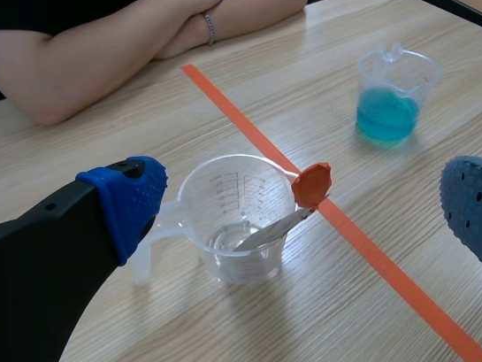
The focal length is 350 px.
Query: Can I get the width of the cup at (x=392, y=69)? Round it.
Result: I'd put it at 3 inches.
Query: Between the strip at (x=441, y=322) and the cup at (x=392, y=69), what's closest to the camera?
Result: The strip, it seems.
